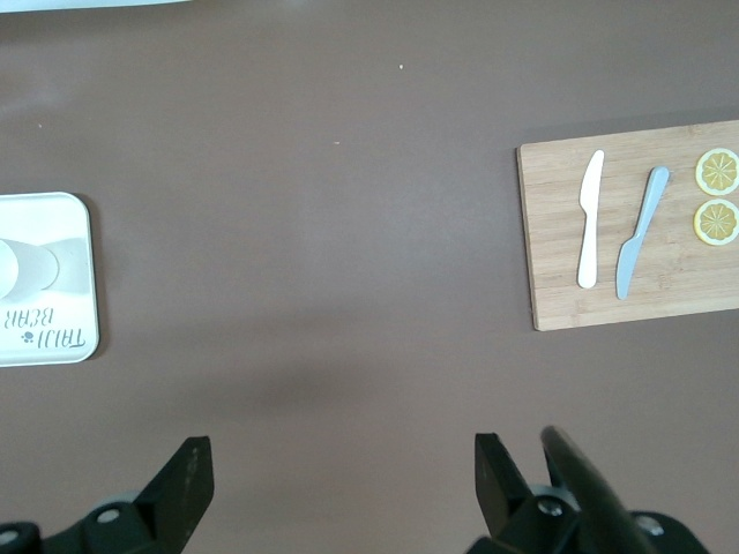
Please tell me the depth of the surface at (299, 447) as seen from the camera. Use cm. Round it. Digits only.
59
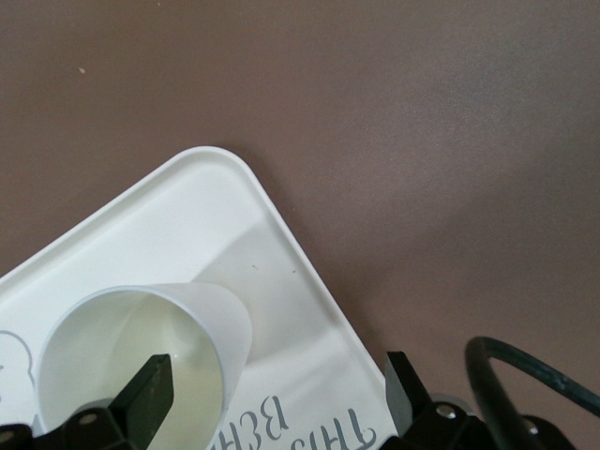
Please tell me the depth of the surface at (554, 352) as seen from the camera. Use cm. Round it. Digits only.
20
